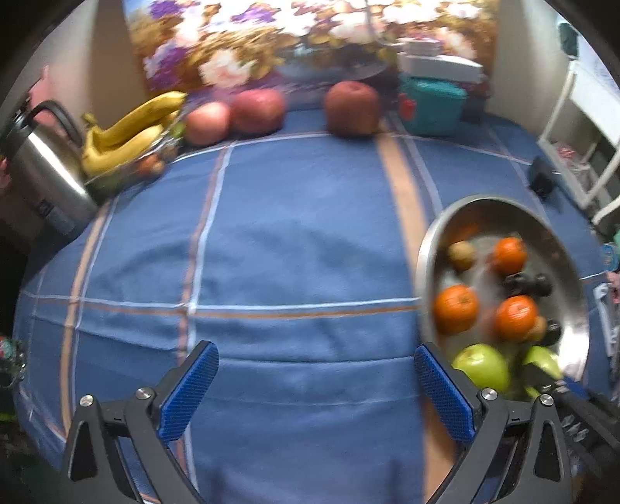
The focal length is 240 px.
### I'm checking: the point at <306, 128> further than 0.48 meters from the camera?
no

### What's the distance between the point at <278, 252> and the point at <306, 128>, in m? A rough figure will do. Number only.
0.20

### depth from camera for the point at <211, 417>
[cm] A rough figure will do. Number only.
15

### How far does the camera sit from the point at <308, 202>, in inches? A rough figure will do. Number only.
9

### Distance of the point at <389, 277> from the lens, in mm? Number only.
191

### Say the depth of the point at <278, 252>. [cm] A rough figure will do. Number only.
21

